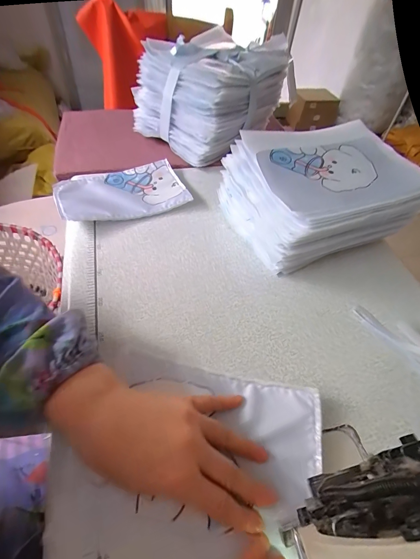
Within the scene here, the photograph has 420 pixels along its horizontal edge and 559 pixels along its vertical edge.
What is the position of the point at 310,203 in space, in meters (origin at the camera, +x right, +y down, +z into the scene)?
(0.124, -0.094, 0.361)

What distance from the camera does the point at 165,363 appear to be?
1.064ft

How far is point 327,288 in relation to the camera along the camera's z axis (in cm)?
41.2

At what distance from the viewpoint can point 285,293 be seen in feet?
1.33

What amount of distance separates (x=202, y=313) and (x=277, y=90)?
0.49 metres

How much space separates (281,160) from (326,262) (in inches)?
6.38

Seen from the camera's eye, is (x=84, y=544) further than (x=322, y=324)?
No

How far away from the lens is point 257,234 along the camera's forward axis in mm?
414

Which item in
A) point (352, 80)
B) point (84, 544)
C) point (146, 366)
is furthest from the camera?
point (352, 80)

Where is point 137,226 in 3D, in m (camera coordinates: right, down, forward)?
(-0.114, -0.084, 0.464)

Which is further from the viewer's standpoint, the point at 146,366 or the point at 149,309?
the point at 149,309

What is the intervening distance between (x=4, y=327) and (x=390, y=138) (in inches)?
104.23

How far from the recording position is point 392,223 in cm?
41.4

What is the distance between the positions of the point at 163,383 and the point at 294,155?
35.2 cm

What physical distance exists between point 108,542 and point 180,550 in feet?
0.19

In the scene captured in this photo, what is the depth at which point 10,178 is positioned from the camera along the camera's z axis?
4.187 ft

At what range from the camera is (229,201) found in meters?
0.47

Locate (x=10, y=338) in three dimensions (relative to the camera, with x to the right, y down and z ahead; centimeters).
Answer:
(-17.2, 5.1, 25.4)

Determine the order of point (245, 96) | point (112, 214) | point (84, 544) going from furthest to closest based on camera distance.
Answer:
point (245, 96), point (112, 214), point (84, 544)

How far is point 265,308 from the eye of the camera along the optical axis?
15.28 inches

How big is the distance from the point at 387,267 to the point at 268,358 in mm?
268

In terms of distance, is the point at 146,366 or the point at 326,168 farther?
the point at 326,168

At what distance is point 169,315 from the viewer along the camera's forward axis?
0.37 metres
